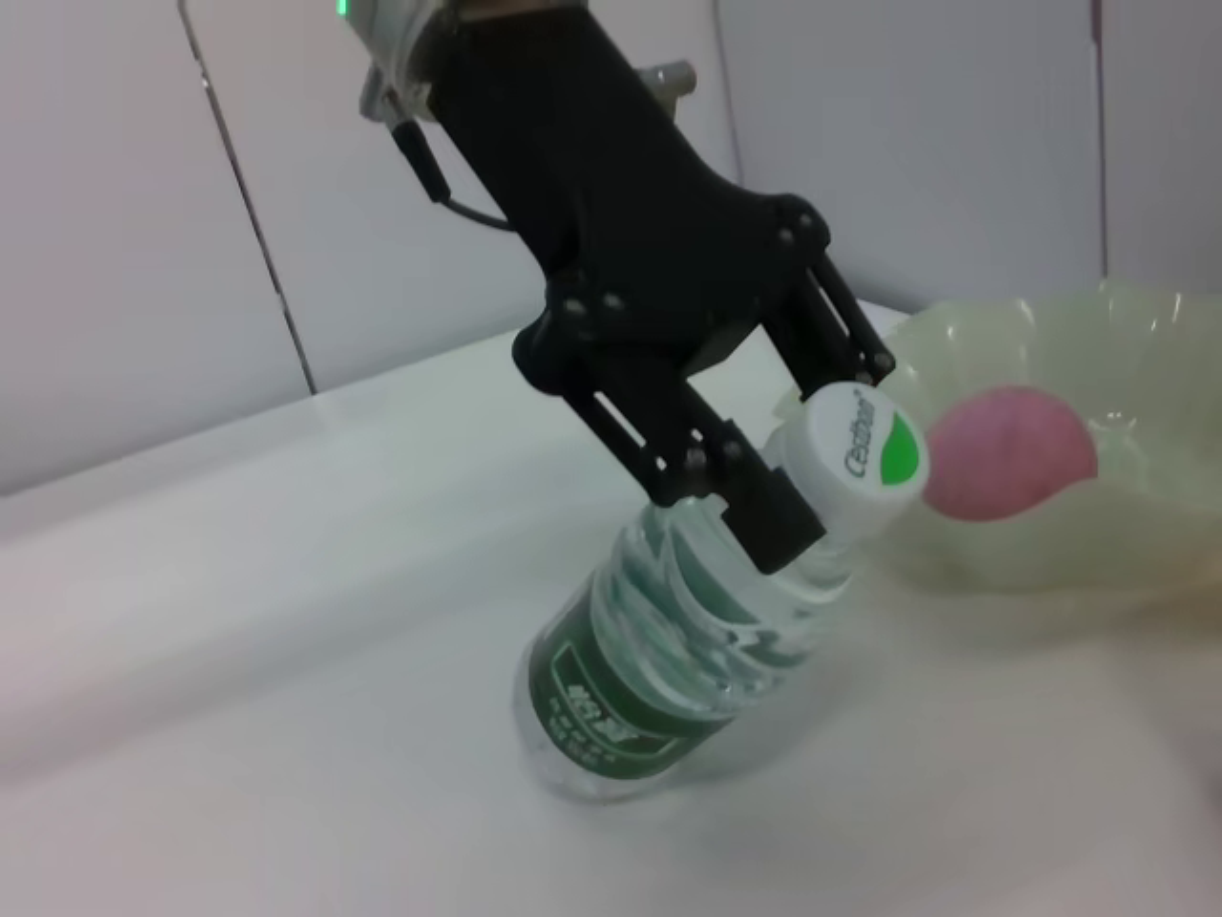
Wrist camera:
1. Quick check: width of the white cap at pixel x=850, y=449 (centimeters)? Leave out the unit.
3.5
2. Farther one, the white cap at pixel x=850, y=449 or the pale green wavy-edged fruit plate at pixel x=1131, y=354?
pale green wavy-edged fruit plate
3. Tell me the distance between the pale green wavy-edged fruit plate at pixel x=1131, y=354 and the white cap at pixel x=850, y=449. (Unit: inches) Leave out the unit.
12.1
